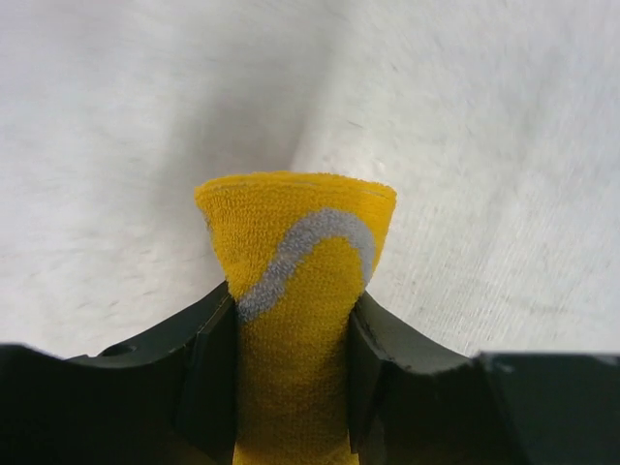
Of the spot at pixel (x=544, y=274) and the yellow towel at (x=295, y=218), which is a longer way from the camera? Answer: spot at pixel (x=544, y=274)
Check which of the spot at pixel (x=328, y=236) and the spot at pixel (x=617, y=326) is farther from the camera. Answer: spot at pixel (x=617, y=326)
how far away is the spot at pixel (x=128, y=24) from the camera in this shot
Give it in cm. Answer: 16.8
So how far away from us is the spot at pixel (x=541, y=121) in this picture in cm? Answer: 22.9
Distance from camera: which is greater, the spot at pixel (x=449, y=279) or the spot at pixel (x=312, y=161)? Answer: spot at pixel (x=449, y=279)
